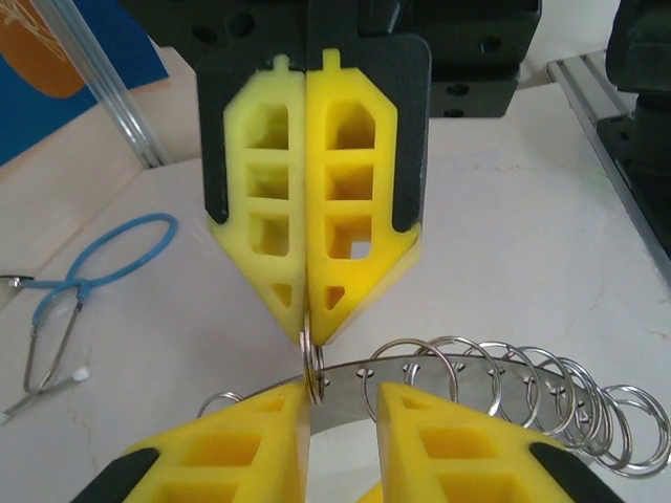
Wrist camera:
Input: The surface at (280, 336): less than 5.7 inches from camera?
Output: Nope.
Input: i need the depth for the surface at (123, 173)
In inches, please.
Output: 30.6 inches.
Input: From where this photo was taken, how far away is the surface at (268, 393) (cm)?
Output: 8.5 centimetres.
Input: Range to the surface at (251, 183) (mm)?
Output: 97 millimetres.
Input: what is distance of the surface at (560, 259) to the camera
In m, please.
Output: 0.312 metres.
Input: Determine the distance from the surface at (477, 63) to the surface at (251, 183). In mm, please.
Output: 73 millimetres.
